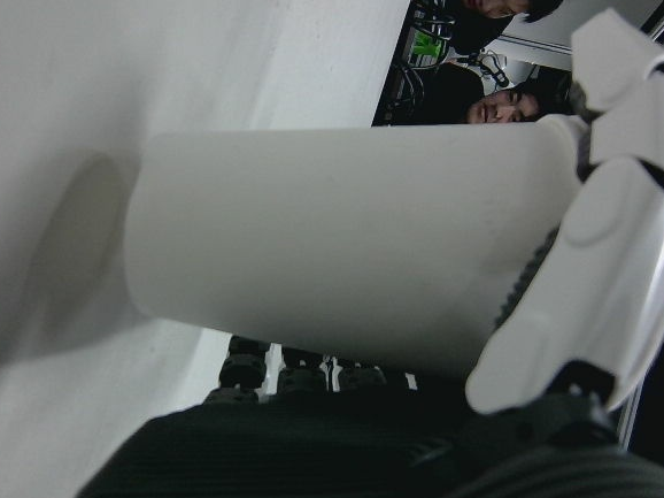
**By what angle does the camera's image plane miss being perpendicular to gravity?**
81°.

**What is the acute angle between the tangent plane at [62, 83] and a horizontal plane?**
0°.

